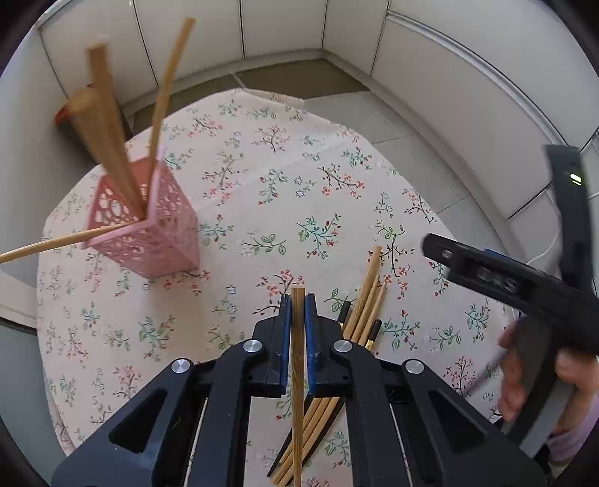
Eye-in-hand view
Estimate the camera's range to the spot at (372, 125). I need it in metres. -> approximately 0.709 metres
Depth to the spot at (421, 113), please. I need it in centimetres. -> approximately 62.2 centimetres
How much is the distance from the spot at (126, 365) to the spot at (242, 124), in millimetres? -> approximately 348 millimetres
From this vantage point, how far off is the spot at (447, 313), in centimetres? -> approximately 20.6 centimetres
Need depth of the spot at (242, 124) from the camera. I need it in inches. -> approximately 11.8 inches
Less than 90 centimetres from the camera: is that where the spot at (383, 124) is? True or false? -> true
